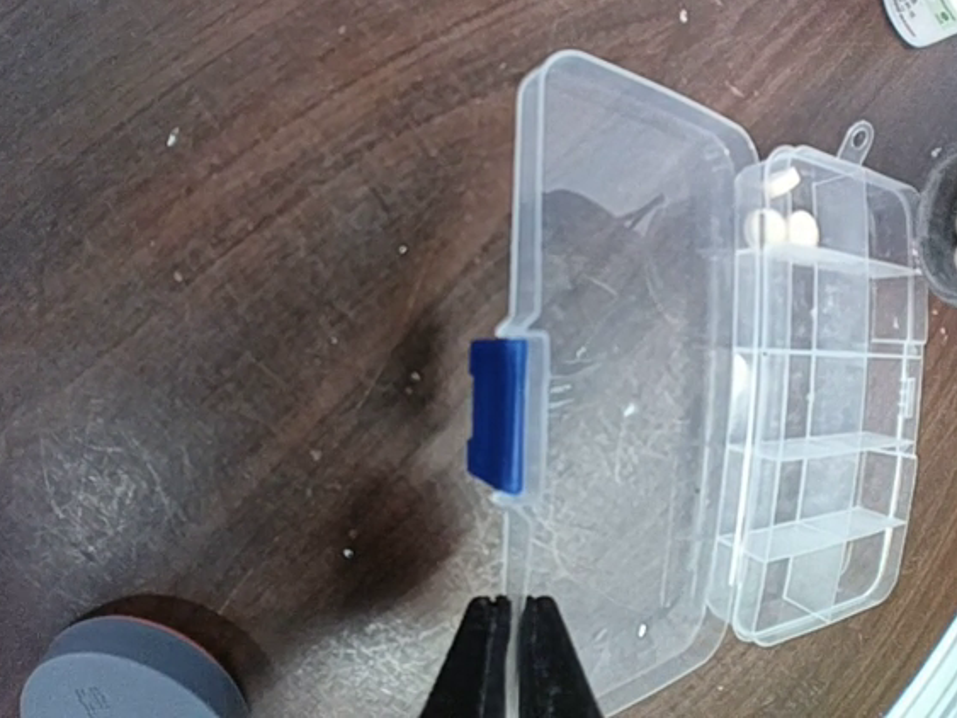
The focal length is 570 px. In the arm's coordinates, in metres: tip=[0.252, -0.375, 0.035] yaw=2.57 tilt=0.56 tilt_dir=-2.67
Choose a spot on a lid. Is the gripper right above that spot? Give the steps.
Lid: at (697, 378)
Going straight down, the gripper lands at: (476, 573)
Error right in the picture ≈ 0.055 m
Error up in the picture ≈ 0.042 m
Picture right, in the arm's axes = (cos(yaw), sin(yaw)) = (cos(2.57), sin(2.57)) = (-0.841, 0.541)
Picture up, in the arm's axes = (-sin(yaw), cos(yaw)) = (-0.541, -0.841)
Move = error right * picture right + error up * picture up = 0.055 * (-0.841, 0.541) + 0.042 * (-0.541, -0.841) = (-0.069, -0.006) m
Goal = tip + move = (0.252, -0.375) + (-0.069, -0.006) = (0.183, -0.381) m
Distance to move = sqrt((-0.069)^2 + (-0.006)^2) = 0.069 m
Lined up (within 0.02 m)? 0.069 >= 0.02, so no
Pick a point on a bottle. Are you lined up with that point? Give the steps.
Bottle: at (935, 2)
Going straight down, the gripper lands at: (476, 573)
Error right in the picture ≈ 0.159 m
Error up in the picture ≈ 0.174 m
Picture right, in the arm's axes = (cos(yaw), sin(yaw)) = (cos(2.57), sin(2.57)) = (-0.841, 0.541)
Picture up, in the arm's axes = (-sin(yaw), cos(yaw)) = (-0.541, -0.841)
Move = error right * picture right + error up * picture up = 0.159 * (-0.841, 0.541) + 0.174 * (-0.541, -0.841) = (-0.228, -0.060) m
Goal = tip + move = (0.252, -0.375) + (-0.228, -0.060) = (0.024, -0.435) m
Distance to move = sqrt((-0.228)^2 + (-0.060)^2) = 0.236 m
Lined up (within 0.02 m)? 0.236 >= 0.02, so no
